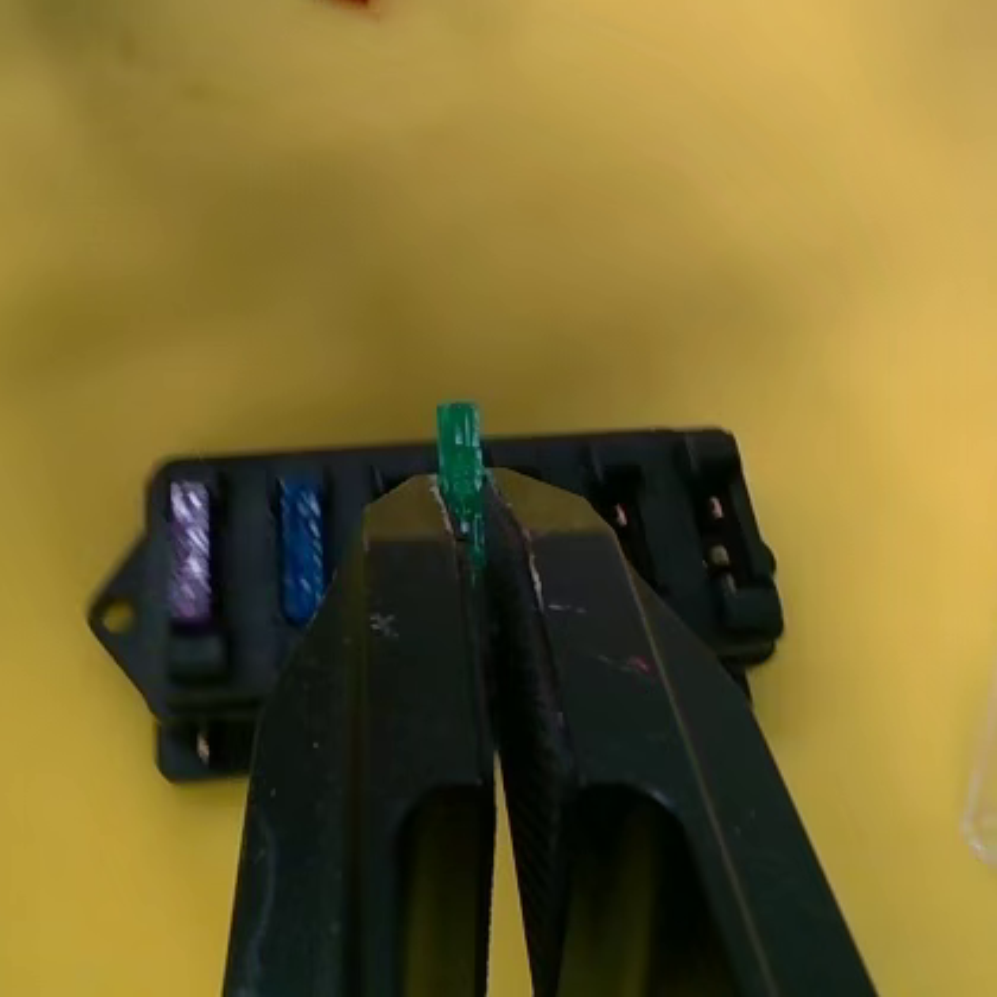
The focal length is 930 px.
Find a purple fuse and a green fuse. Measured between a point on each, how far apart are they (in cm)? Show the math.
Purple fuse: at (186, 497), depth ≈ 12.9 cm
Green fuse: at (461, 468), depth ≈ 9.2 cm
Offset in the image plane ≈ 3.5 cm
Depth offset = 12.9 - 9.2 = 3.7 cm
Distance = sqrt(offset in the image plane^2 + depth offset^2) = sqrt(3.5^2 + 3.7^2) = 5.1 cm
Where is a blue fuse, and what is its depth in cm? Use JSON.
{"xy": [302, 559], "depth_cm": 12.6}
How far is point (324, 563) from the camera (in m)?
0.13
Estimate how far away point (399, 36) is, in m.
0.20
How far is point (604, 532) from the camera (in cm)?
7.7
